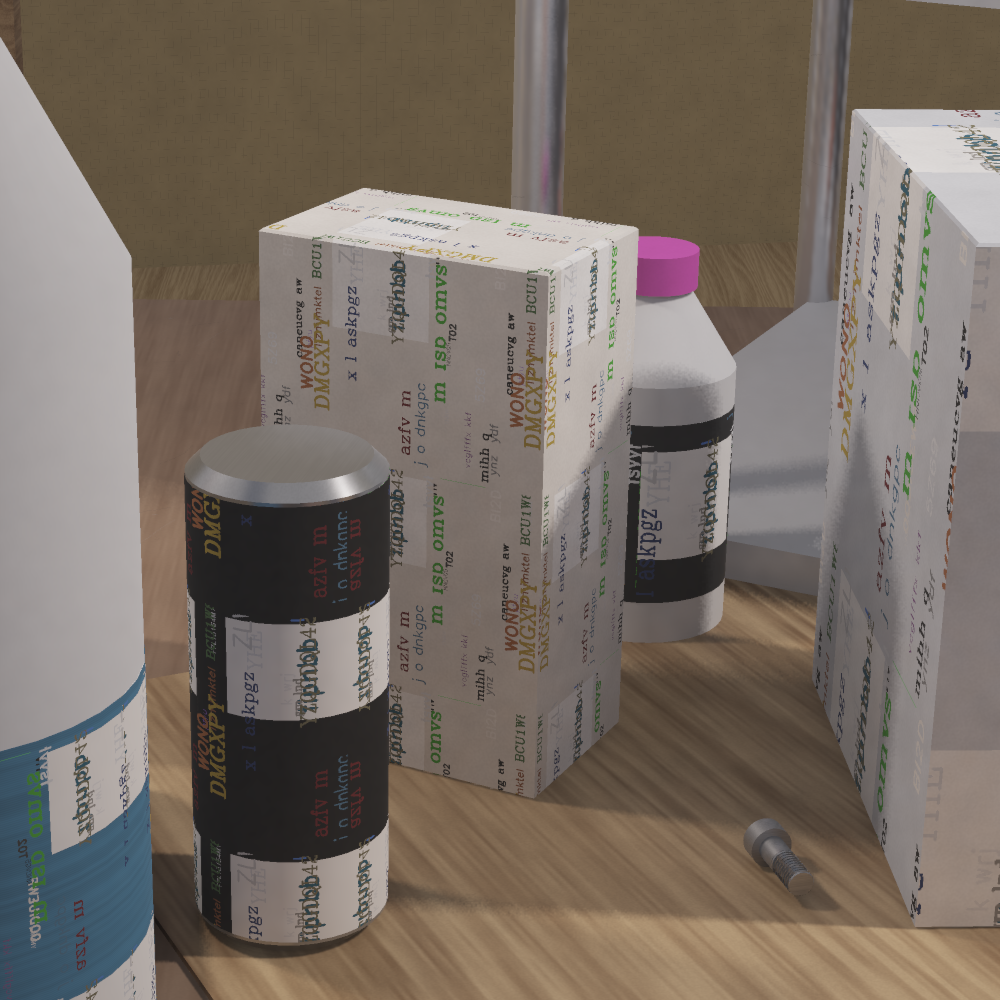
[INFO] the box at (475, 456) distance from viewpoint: 72.3 cm.
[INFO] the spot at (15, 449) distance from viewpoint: 42.1 cm.
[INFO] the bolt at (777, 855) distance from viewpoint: 70.4 cm.
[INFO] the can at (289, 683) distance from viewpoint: 63.6 cm.
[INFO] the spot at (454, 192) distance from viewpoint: 407.5 cm.
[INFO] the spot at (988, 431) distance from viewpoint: 63.4 cm.
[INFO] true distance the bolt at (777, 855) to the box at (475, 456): 14.3 cm.
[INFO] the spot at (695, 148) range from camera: 414.2 cm.
